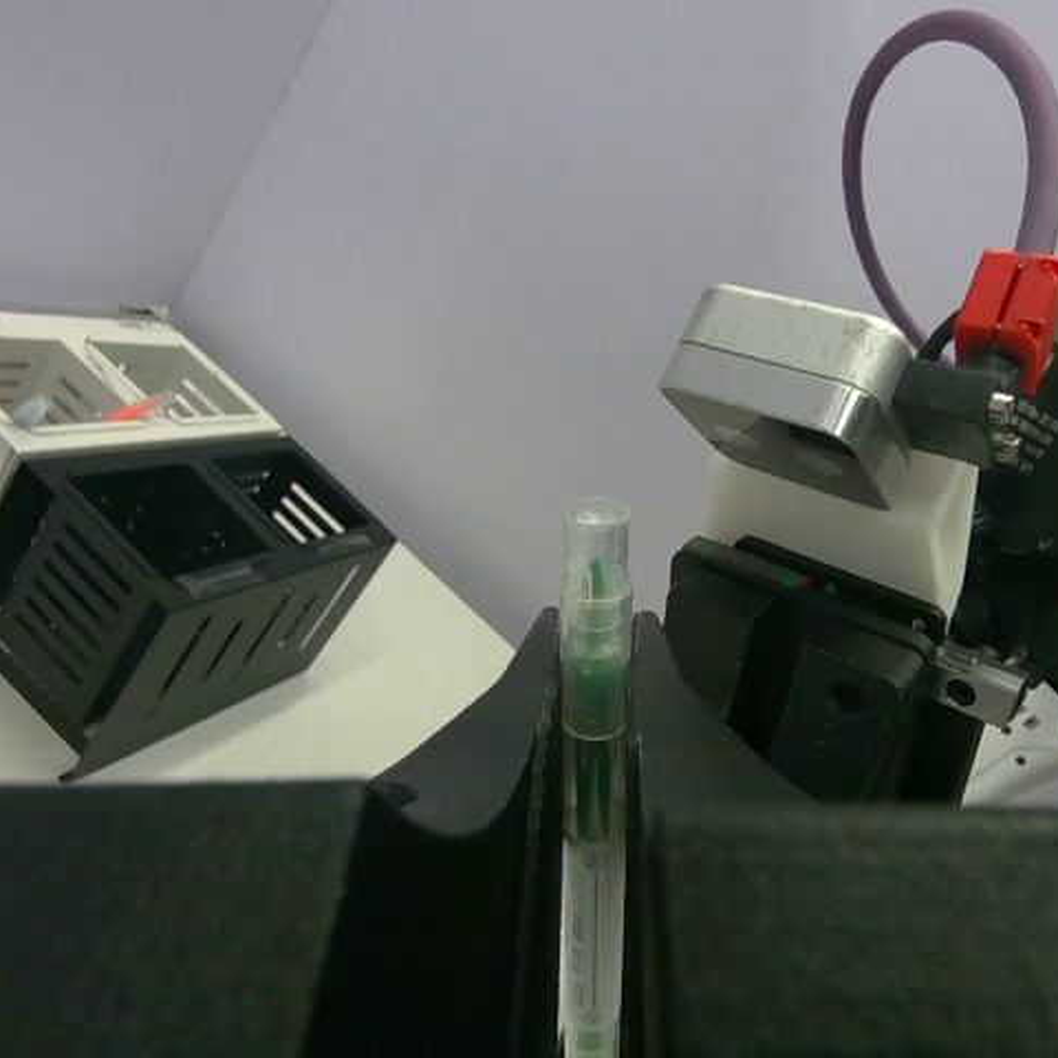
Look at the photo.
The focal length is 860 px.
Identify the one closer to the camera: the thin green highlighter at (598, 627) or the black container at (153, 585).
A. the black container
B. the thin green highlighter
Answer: B
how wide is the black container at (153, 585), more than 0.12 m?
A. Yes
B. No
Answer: A
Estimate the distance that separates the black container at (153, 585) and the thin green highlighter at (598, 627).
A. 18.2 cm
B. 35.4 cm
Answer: B
